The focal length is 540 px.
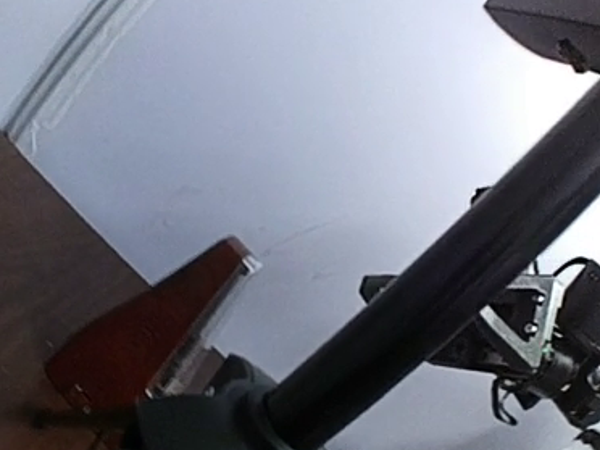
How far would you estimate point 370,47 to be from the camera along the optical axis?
696 mm

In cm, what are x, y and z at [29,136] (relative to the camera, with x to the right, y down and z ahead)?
(-40.6, -14.1, 74.5)

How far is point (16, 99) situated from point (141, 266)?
312mm

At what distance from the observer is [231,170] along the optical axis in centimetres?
73.5

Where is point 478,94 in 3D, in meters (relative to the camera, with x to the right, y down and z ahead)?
(0.238, -0.178, 0.690)

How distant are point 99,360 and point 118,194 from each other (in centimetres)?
38.4

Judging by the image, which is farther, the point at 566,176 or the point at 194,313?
the point at 194,313

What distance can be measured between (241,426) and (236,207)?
2.079 feet

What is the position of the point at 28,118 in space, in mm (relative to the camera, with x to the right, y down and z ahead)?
(-400, -165, 728)

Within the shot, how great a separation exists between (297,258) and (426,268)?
628 mm

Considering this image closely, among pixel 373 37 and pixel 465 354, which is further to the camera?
pixel 373 37

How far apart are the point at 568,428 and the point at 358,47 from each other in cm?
64.8

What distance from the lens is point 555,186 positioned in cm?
10.8

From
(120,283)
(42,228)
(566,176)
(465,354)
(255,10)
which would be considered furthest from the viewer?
(255,10)

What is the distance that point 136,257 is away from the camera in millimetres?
763

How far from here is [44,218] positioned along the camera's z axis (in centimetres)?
61.7

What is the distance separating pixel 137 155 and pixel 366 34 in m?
0.357

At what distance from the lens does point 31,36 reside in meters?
0.626

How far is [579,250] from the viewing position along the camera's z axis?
2.275ft

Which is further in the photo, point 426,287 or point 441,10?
point 441,10

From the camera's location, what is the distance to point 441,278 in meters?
0.113

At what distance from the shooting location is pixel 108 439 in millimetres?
420

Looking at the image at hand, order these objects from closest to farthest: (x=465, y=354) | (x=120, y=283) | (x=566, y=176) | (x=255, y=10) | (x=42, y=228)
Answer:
(x=566, y=176) < (x=465, y=354) < (x=42, y=228) < (x=120, y=283) < (x=255, y=10)
